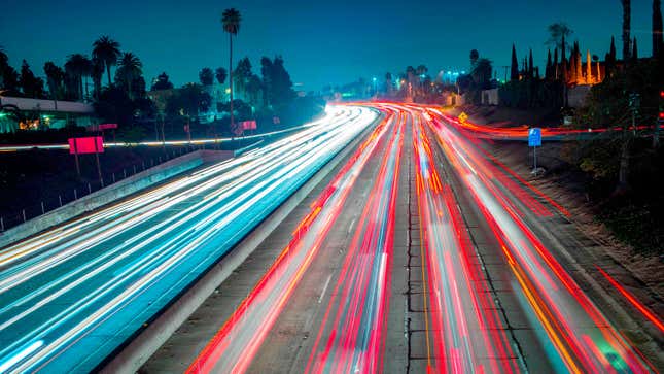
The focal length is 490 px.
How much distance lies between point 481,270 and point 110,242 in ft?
59.2

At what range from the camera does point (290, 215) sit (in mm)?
28281

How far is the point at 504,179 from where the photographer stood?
3475 cm

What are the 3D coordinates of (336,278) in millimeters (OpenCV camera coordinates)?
(147, 3263, 17625)

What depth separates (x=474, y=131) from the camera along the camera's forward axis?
218 ft

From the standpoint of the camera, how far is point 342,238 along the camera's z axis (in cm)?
2289

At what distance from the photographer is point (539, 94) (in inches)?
2699

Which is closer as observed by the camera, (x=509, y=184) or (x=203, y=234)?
(x=203, y=234)

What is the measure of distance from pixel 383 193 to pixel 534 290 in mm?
18072

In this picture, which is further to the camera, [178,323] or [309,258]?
[309,258]

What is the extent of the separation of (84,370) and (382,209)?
18.8 metres

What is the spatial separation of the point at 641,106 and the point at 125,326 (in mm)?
21614

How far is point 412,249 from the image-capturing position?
2047 centimetres

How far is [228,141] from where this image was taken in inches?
2662

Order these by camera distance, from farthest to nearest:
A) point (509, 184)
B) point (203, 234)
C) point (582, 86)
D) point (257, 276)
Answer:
point (582, 86)
point (509, 184)
point (203, 234)
point (257, 276)

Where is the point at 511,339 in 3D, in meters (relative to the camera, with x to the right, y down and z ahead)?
(4.49, 3.82, 12.39)

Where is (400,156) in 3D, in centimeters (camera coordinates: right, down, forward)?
(708, -317, 5081)

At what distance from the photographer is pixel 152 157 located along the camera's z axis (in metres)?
55.2

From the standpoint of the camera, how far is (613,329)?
12.6 meters

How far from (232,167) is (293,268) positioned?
1304 inches

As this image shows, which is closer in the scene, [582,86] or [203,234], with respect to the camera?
[203,234]

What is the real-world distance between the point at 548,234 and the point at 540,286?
625cm

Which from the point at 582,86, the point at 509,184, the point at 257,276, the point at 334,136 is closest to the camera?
the point at 257,276
